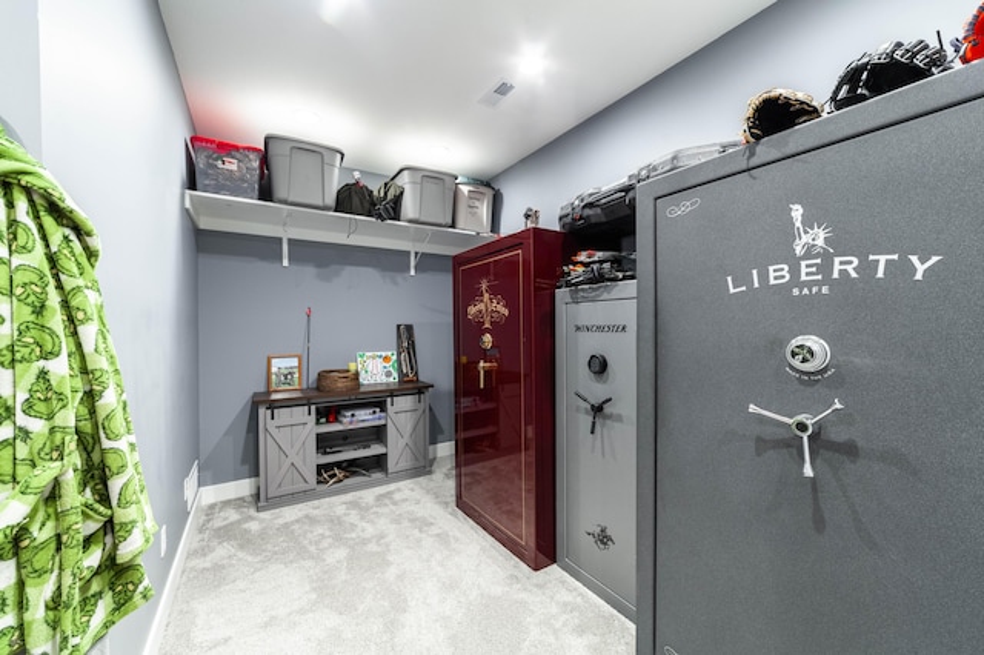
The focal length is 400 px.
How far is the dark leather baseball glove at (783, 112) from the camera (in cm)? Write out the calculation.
Opposite edges: (742, 139), (822, 108)
True size ≈ 22.4 cm
Size in pixels = sqrt((822 - 742)^2 + (139 - 108)^2) = 86 px
Depth = focal length * true size / size in pixels = 400 * 22.4 / 86 = 104.2 cm
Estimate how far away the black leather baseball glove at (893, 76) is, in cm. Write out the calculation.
Opposite edges: (824, 106), (950, 59)
True size ≈ 31.8 cm
Size in pixels = sqrt((950 - 824)^2 + (106 - 59)^2) = 134 px
Depth = focal length * true size / size in pixels = 400 * 31.8 / 134 = 94.9 cm
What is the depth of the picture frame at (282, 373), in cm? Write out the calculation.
Opposite edges: (284, 354), (284, 391)
True size ≈ 30.3 cm
Size in pixels = 391 - 354 = 37 px
Depth = focal length * true size / size in pixels = 400 * 30.3 / 37 = 327.6 cm
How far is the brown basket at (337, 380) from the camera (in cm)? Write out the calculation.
Opposite edges: (316, 380), (358, 379)
True size ≈ 34.2 cm
Size in pixels = sqrt((358 - 316)^2 + (380 - 379)^2) = 42 px
Depth = focal length * true size / size in pixels = 400 * 34.2 / 42 = 325.7 cm
